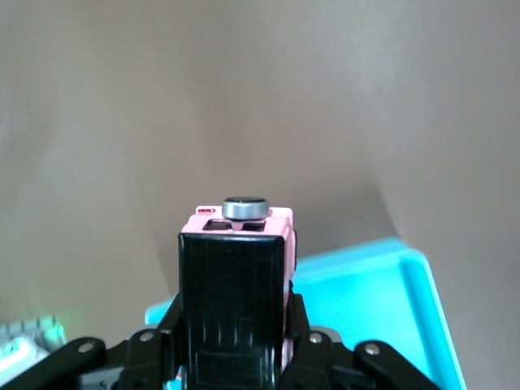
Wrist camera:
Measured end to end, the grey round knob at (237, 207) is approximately 0.8 in.
